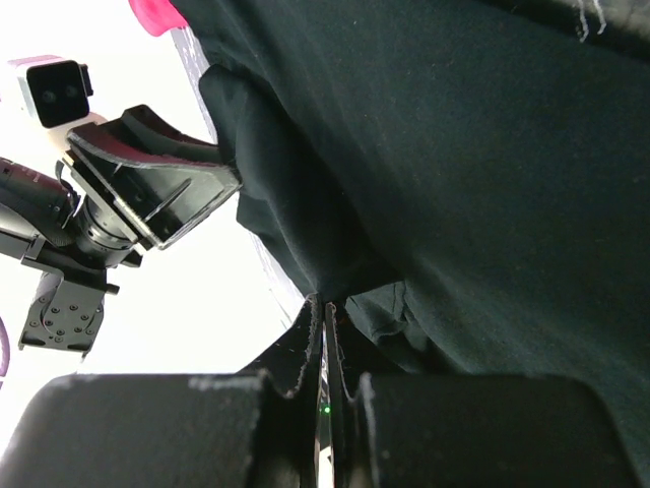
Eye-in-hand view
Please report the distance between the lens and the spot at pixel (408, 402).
32 mm or so.
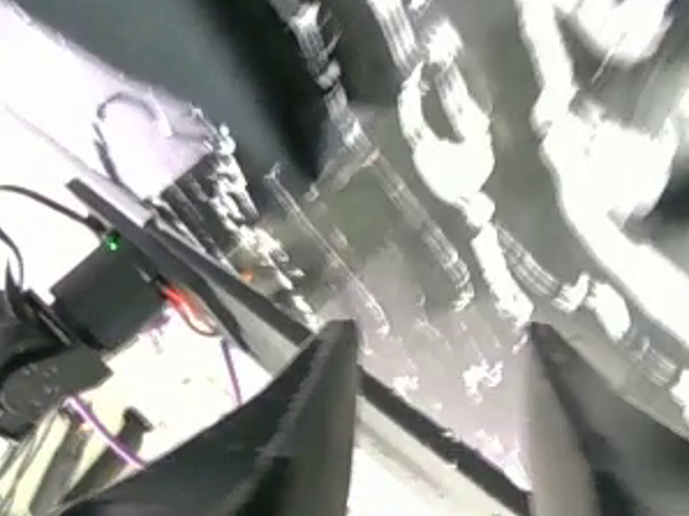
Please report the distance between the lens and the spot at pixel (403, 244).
223 mm or so.
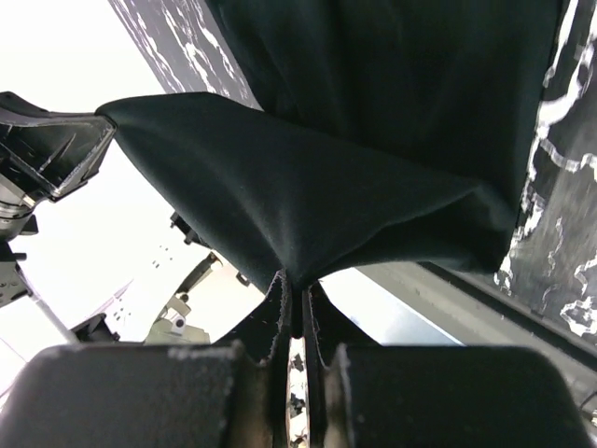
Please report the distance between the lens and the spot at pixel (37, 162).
318 mm or so.
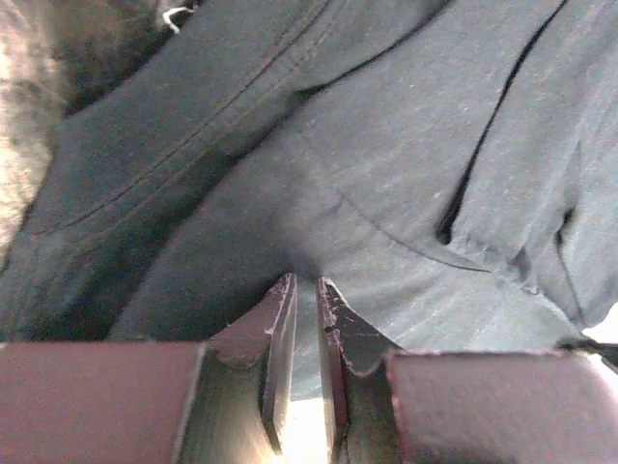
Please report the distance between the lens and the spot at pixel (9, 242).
91 mm or so.
